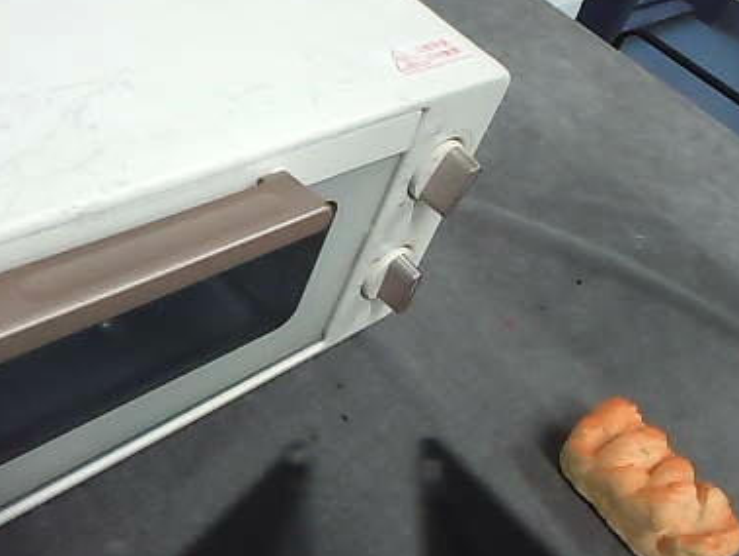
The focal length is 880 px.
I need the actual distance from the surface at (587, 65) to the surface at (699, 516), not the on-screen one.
The distance from the surface at (587, 65) to the surface at (699, 516) is 0.596m.
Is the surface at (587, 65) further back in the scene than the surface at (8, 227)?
yes
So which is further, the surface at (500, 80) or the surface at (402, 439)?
For the surface at (500, 80) versus the surface at (402, 439), the deeper object is the surface at (402, 439).
